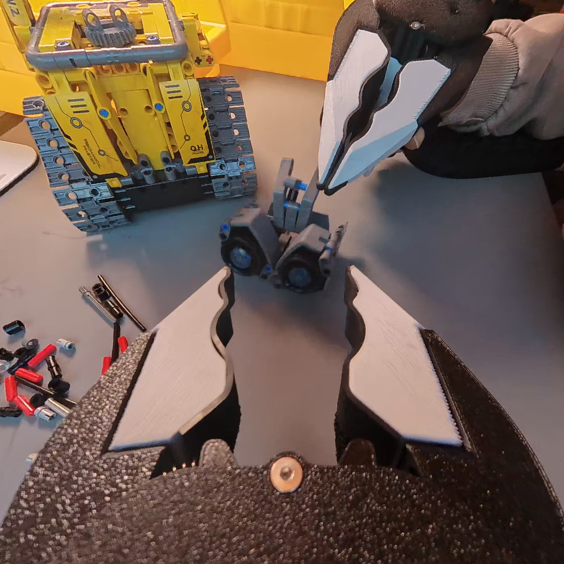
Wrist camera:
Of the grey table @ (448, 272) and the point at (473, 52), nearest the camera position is the point at (473, 52).
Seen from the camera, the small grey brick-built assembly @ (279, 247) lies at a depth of 194 millimeters.
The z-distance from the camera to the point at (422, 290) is 213 millimeters.
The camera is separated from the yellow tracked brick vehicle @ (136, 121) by 208 millimeters.
